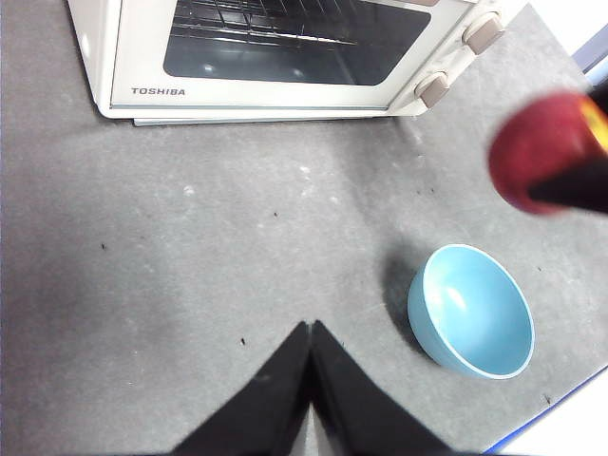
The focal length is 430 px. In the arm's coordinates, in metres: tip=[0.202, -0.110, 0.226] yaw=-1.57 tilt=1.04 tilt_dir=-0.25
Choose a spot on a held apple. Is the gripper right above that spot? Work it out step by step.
Held apple: pixel (541, 146)
Where the gripper would land: (186, 452)
Gap right in the picture ≈ 0.126 m
Gap up in the picture ≈ 0.121 m
Picture right, in the arm's axes = (cos(yaw), sin(yaw)) = (cos(-1.57), sin(-1.57)) = (0.001, -1.000)
Picture up, in the arm's axes = (-sin(yaw), cos(yaw)) = (1.000, 0.001)
Move = gap right × picture right + gap up × picture up = 0.126 × (0.001, -1.000) + 0.121 × (1.000, 0.001) = (0.121, -0.126) m
Goal = tip + move = (0.202, -0.110) + (0.121, -0.126) = (0.323, -0.236) m
Distance to move = √(0.121² + (-0.126)²) = 0.175 m
Lined up (within 0.02 m)? 0.175 ≥ 0.02, so no
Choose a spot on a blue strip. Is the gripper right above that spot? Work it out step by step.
Blue strip: pixel (521, 431)
Where the gripper would land: (186, 452)
Gap right in the picture ≈ 0.304 m
Gap up in the picture ≈ 0.037 m
Picture right, in the arm's axes = (cos(yaw), sin(yaw)) = (cos(-1.57), sin(-1.57)) = (0.001, -1.000)
Picture up, in the arm's axes = (-sin(yaw), cos(yaw)) = (1.000, 0.001)
Move = gap right × picture right + gap up × picture up = 0.304 × (0.001, -1.000) + 0.037 × (1.000, 0.001) = (0.037, -0.304) m
Goal = tip + move = (0.202, -0.110) + (0.037, -0.304) = (0.239, -0.414) m
Distance to move = √(0.037² + (-0.304)²) = 0.306 m
Lined up (within 0.02 m)? 0.306 ≥ 0.02, so no
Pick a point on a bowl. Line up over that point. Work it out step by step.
Bowl: pixel (472, 310)
Where the gripper would land: (186, 452)
Gap right in the picture ≈ 0.254 m
Gap up in the picture ≈ 0.140 m
Picture right, in the arm's axes = (cos(yaw), sin(yaw)) = (cos(-1.57), sin(-1.57)) = (0.001, -1.000)
Picture up, in the arm's axes = (-sin(yaw), cos(yaw)) = (1.000, 0.001)
Move = gap right × picture right + gap up × picture up = 0.254 × (0.001, -1.000) + 0.140 × (1.000, 0.001) = (0.140, -0.254) m
Goal = tip + move = (0.202, -0.110) + (0.140, -0.254) = (0.342, -0.364) m
Distance to move = √(0.140² + (-0.254)²) = 0.290 m
Lined up already (within 0.02 m)? 0.290 ≥ 0.02, so no
